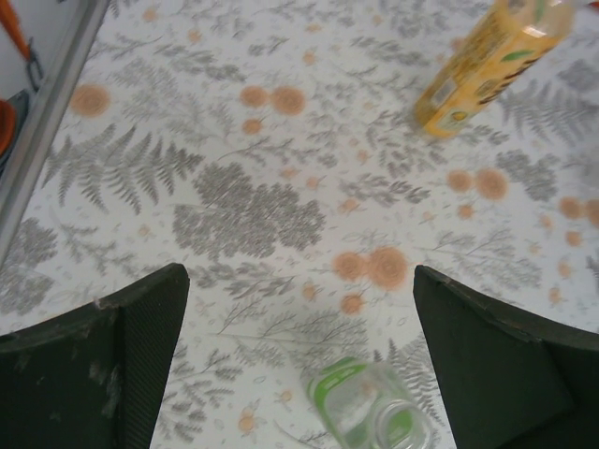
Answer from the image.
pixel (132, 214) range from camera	36.6 cm
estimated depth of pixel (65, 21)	45.7 cm
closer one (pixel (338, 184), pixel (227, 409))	pixel (227, 409)
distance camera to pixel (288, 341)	35.5 cm
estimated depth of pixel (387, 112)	44.4 cm
